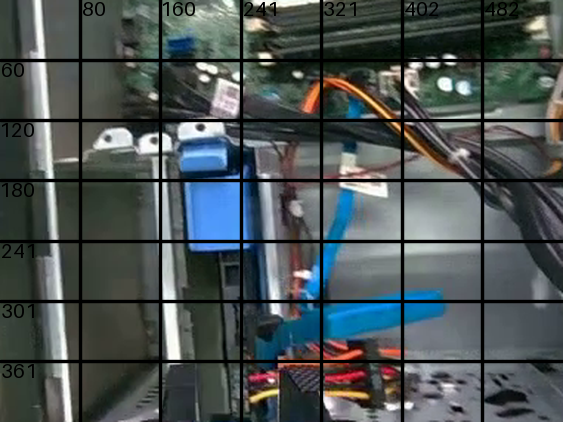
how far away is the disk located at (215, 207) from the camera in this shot 8.3 in
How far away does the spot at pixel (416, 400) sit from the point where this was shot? 12.3 in
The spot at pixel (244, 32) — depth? 13.6 in
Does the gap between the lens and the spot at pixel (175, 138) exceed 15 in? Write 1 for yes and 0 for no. 0
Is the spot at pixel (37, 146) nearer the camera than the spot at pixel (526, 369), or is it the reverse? the spot at pixel (37, 146)
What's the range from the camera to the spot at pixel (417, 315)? 7.9 in
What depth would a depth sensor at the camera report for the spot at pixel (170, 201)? 8.6 in
